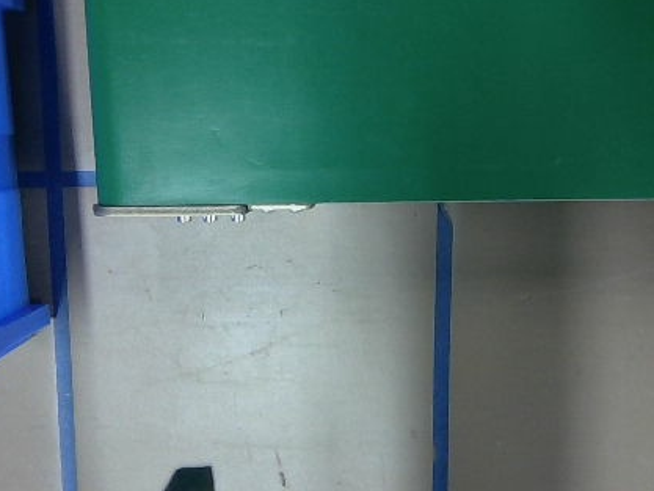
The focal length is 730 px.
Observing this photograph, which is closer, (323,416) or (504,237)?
(504,237)

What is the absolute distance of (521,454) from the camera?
1.524 ft

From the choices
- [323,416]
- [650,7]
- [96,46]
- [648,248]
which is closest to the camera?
[650,7]

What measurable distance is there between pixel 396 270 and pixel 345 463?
131mm

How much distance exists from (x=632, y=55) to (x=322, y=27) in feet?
0.518

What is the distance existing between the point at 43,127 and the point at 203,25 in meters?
0.144

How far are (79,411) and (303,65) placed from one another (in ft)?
0.890

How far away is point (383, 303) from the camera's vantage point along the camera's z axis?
1.494 feet

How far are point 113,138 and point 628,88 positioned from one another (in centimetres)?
26.4

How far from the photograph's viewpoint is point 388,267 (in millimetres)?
451

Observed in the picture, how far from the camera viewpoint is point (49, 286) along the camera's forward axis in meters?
0.470

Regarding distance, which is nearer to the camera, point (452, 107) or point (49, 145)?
point (452, 107)

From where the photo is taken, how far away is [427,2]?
1.176 ft

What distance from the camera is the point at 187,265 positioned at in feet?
1.515

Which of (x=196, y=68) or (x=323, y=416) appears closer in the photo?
(x=196, y=68)

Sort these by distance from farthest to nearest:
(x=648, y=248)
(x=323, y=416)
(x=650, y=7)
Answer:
(x=323, y=416) → (x=648, y=248) → (x=650, y=7)

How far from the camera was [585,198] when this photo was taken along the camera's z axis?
1.196 ft

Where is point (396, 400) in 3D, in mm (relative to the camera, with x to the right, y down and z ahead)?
(44, 99, 465)

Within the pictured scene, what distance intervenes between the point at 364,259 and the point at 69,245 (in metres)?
0.183

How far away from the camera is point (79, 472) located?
0.491 m

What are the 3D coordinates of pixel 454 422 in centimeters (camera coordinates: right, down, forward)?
(8.1, 11.3, 46.5)

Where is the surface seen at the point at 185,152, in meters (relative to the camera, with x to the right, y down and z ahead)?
(-0.072, -0.048, 0.380)

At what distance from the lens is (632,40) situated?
13.89 inches
